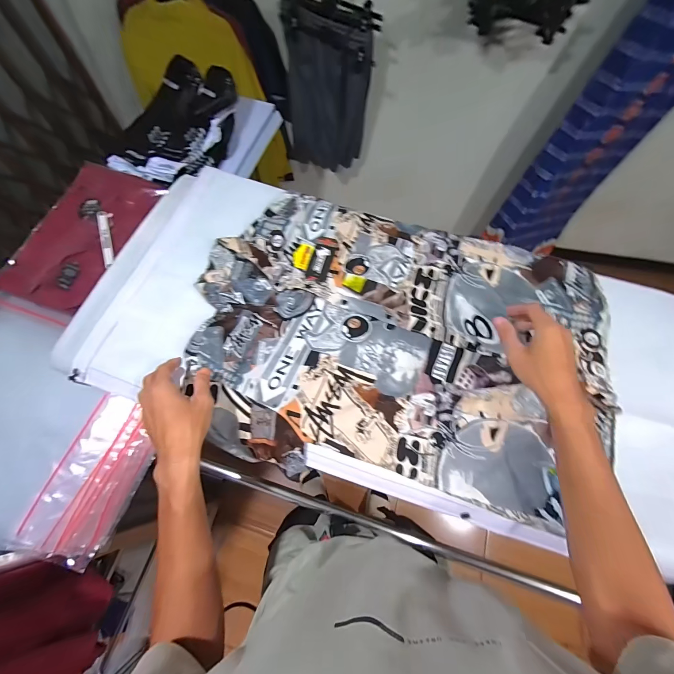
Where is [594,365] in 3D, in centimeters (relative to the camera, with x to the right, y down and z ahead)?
(43.0, 4.7, 51.7)

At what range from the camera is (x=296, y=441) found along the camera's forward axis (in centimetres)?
47.1

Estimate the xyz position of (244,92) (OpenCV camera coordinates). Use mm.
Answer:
(-337, -890, 1125)

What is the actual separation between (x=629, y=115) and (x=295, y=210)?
49.84 inches

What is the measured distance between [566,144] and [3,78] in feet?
6.990

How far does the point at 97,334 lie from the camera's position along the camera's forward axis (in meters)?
0.528

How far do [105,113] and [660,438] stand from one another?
92.36 inches

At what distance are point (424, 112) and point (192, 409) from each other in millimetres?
1516

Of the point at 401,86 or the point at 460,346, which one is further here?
the point at 401,86

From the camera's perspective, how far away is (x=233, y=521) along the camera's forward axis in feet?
4.194

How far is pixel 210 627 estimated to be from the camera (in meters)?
0.350

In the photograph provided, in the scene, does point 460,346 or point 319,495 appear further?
point 319,495

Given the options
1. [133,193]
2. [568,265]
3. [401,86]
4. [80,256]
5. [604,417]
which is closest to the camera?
[604,417]

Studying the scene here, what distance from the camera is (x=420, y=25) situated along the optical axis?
1130 mm

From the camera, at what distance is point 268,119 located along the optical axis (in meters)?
0.887

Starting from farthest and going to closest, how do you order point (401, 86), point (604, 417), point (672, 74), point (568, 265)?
point (401, 86) > point (672, 74) > point (568, 265) > point (604, 417)

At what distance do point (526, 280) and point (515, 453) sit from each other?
1.018 ft

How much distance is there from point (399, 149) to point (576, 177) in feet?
2.440

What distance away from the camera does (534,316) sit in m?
0.421

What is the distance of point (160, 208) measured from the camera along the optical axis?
24.04 inches

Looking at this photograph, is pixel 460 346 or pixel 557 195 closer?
pixel 460 346

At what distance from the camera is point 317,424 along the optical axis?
47.2cm

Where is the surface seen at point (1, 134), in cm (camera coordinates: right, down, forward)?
(-132.8, -80.2, 122.4)
